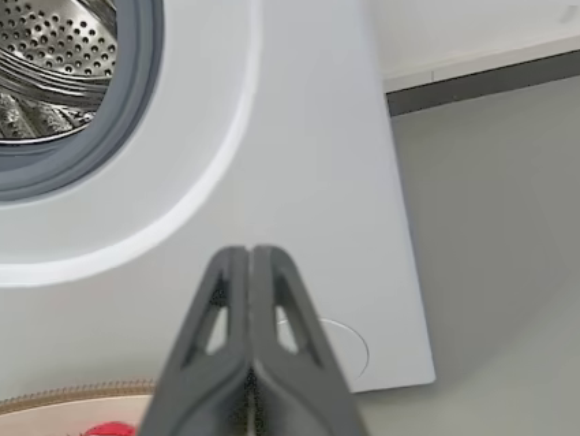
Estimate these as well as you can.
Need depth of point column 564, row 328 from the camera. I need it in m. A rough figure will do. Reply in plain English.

Looks like 0.72 m.

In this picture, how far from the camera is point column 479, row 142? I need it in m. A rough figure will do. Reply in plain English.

Its depth is about 1.03 m.

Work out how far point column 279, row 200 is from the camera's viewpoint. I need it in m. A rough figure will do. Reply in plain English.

The camera is 0.53 m from point column 279, row 200.

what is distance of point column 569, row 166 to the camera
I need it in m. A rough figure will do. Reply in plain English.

About 0.93 m.

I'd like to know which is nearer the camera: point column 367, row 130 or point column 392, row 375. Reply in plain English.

Closer: point column 367, row 130

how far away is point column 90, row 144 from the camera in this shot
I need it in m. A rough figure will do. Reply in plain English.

0.52 m.

